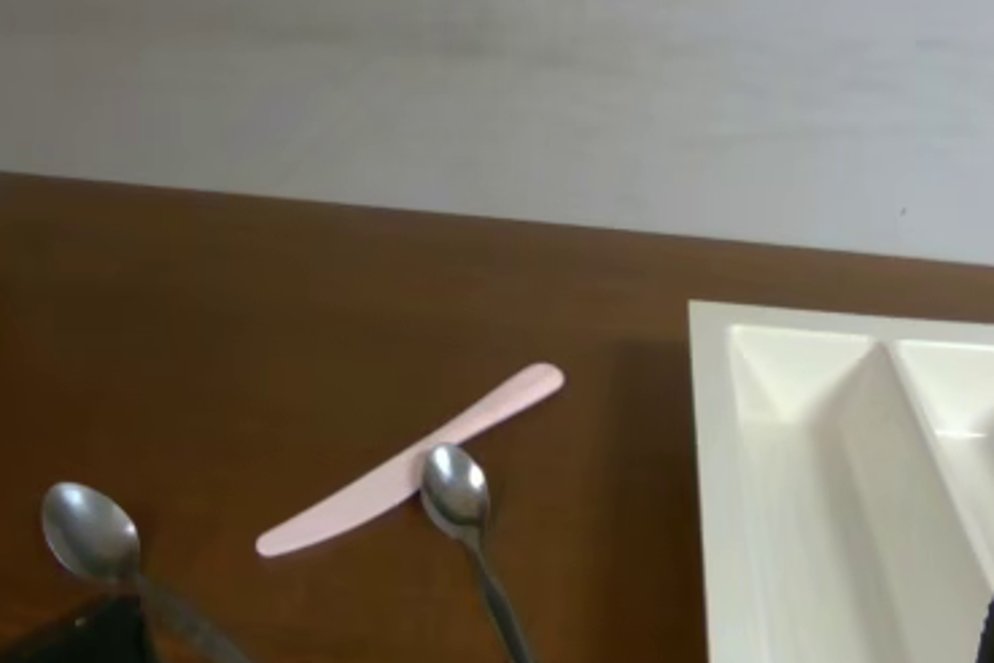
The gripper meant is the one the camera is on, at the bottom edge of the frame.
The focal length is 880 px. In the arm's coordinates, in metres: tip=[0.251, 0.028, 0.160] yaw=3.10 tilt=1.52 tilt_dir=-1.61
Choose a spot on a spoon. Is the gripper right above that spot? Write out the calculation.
Spoon: at (453, 483)
Where the gripper would land: below the image
Gap right in the image ≈ -0.041 m
Gap up in the image ≈ 0.207 m
Image right, in the arm's axes = (cos(yaw), sin(yaw)) = (cos(3.10), sin(3.10)) = (-0.999, 0.042)
Image up, in the arm's axes = (-sin(yaw), cos(yaw)) = (-0.042, -0.999)
Move = gap right × image right + gap up × image up = -0.041 × (-0.999, 0.042) + 0.207 × (-0.042, -0.999) = (0.032, -0.209) m
Goal = tip + move = (0.251, 0.028) + (0.032, -0.209) = (0.283, -0.181) m
Distance to move = √(0.032² + (-0.209)²) = 0.211 m
Lined up (within 0.02 m)? 0.211 ≥ 0.02, so no
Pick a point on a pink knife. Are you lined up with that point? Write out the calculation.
Pink knife: at (389, 483)
Where the gripper would land: below the image
Gap right in the image ≈ -0.070 m
Gap up in the image ≈ 0.226 m
Image right, in the arm's axes = (cos(yaw), sin(yaw)) = (cos(3.10), sin(3.10)) = (-0.999, 0.042)
Image up, in the arm's axes = (-sin(yaw), cos(yaw)) = (-0.042, -0.999)
Move = gap right × image right + gap up × image up = -0.070 × (-0.999, 0.042) + 0.226 × (-0.042, -0.999) = (0.060, -0.229) m
Goal = tip + move = (0.251, 0.028) + (0.060, -0.229) = (0.311, -0.201) m
Distance to move = √(0.060² + (-0.229)²) = 0.237 m
Lined up (within 0.02 m)? 0.237 ≥ 0.02, so no
